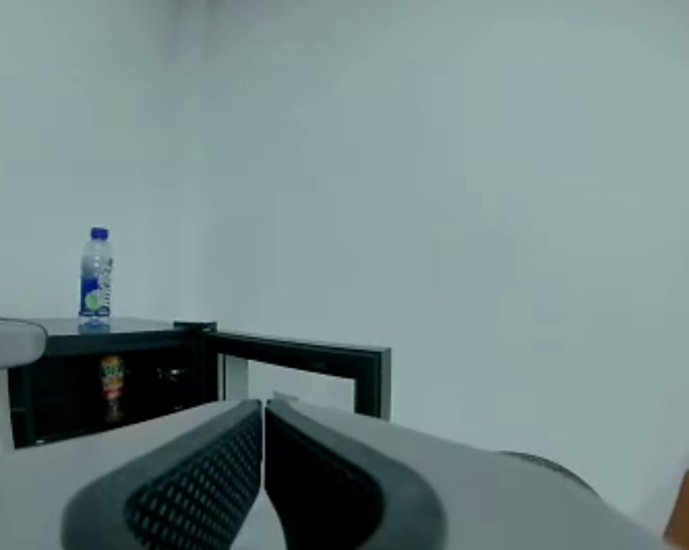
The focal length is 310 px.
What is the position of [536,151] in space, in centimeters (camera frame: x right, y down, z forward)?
(55.6, -33.2, 81.6)

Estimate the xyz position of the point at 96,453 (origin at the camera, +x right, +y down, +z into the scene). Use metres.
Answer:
(-0.059, 0.047, 0.057)

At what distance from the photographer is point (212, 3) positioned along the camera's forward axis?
3.532 feet

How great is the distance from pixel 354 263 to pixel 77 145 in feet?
2.962

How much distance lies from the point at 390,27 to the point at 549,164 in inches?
26.65

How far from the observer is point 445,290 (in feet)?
2.816

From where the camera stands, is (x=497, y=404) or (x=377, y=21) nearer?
(x=497, y=404)

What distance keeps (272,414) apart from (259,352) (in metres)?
0.419

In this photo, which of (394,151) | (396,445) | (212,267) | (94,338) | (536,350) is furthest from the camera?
(212,267)

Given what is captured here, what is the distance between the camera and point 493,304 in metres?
0.830

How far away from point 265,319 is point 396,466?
0.932 metres

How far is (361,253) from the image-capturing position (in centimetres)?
91.0

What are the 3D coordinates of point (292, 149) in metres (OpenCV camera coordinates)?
(-0.159, -0.410, 0.965)

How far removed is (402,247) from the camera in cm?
88.7

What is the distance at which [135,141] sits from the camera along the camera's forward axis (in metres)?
0.873

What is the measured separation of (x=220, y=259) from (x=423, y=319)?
671mm

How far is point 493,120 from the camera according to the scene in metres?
0.843

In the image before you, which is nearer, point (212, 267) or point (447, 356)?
point (447, 356)

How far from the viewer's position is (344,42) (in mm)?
943

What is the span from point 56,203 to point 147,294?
438mm

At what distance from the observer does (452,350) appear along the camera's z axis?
2.777ft

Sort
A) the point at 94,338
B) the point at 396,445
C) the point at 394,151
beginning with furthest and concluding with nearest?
the point at 394,151, the point at 94,338, the point at 396,445

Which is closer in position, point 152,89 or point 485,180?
point 485,180
